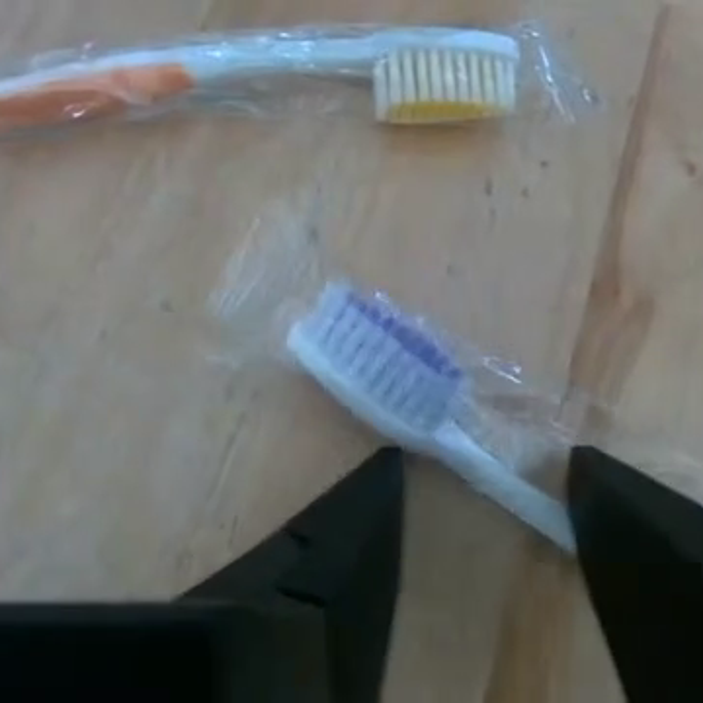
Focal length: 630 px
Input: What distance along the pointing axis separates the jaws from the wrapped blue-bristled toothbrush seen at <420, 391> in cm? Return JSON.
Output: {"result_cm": 0.6}
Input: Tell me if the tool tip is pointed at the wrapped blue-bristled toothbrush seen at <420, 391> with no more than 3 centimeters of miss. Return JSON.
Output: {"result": true}
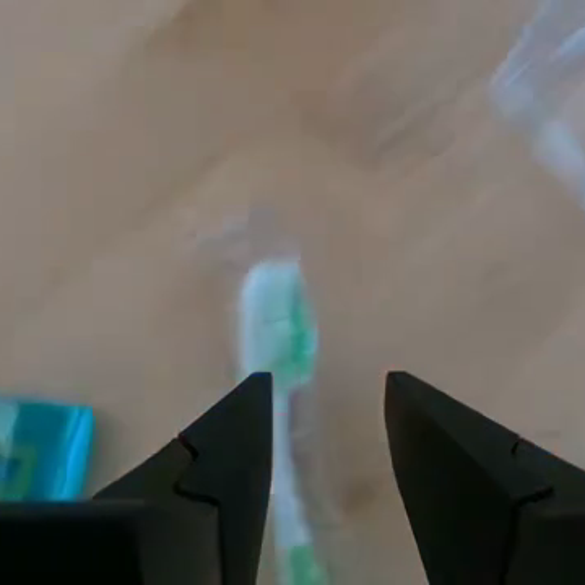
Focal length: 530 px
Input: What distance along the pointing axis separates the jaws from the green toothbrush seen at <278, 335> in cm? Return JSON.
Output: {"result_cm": 1.9}
